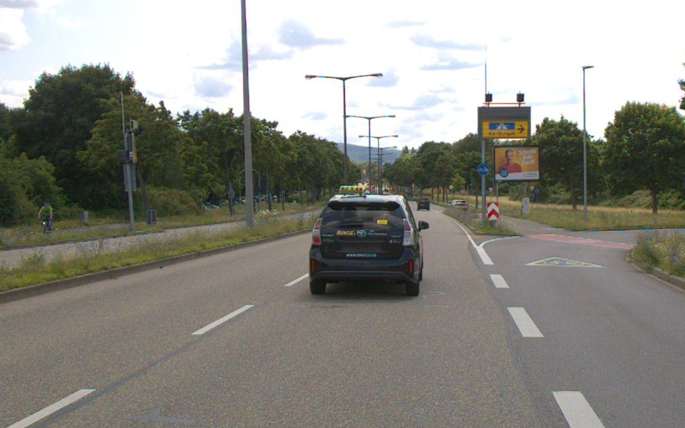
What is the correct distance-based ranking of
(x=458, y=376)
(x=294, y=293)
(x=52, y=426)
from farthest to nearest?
(x=294, y=293)
(x=458, y=376)
(x=52, y=426)

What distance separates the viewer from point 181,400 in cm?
694

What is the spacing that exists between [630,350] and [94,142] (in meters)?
57.8

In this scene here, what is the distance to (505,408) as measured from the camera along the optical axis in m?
6.65

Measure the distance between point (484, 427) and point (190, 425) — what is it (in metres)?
1.94

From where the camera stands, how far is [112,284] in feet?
52.6

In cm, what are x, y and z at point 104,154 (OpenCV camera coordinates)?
(-1668, -402, 6688)

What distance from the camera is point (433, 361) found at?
8515mm

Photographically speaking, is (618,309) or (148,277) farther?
(148,277)

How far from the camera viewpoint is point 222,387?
741cm

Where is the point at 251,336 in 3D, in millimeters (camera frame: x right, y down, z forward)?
(-969, 1255, 10147)

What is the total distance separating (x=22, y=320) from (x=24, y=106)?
70209 mm

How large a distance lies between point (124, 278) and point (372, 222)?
5.67 metres

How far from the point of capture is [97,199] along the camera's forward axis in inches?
2948

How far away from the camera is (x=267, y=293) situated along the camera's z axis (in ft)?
48.0

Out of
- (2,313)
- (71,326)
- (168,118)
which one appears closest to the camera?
(71,326)

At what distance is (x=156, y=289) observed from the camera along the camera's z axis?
1514 centimetres

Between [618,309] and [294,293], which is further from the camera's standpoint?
[294,293]

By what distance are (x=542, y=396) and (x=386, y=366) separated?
66.2 inches

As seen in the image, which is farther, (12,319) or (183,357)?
(12,319)

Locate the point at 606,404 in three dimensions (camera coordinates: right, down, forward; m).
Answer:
(1.95, 1.35, 6.73)

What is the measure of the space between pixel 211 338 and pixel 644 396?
15.7ft

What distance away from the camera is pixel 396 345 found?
9.52 meters
